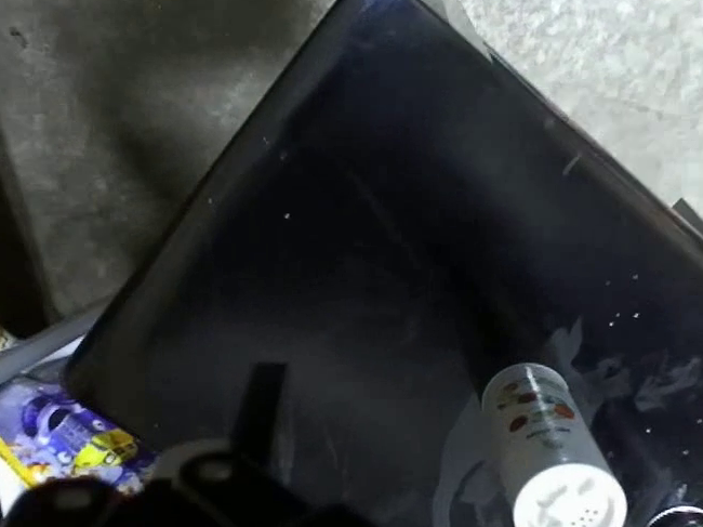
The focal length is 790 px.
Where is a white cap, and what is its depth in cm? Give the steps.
Position in the image: (571, 499)
Endpoints: (513, 511), (626, 511)
Apparent size = 626 − 513 = 113 px
Real size ≈ 4.1 cm
Distance from the camera = focal length × real size ÷ apparent size = 790 × 4.1 ÷ 113 = 28.7 cm
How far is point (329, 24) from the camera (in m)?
0.313
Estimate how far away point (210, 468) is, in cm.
11.5
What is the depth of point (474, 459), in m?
0.385
